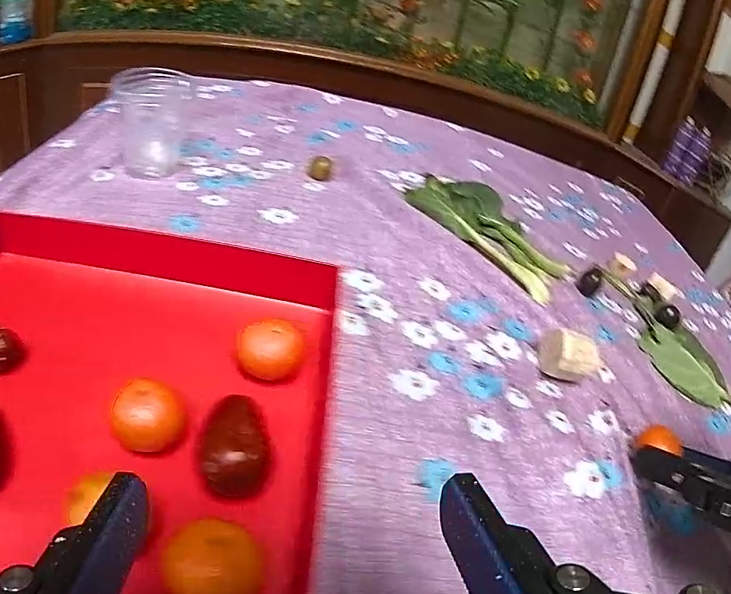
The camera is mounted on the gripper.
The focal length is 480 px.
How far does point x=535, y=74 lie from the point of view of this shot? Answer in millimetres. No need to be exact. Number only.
1336

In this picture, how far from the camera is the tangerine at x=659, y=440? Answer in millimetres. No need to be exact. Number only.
248

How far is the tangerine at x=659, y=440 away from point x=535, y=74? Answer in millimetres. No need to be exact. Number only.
1389

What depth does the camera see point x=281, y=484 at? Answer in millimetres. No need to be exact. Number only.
190

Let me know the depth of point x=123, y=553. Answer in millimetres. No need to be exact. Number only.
81

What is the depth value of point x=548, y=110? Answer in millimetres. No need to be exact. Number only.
1352

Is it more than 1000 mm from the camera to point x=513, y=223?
no

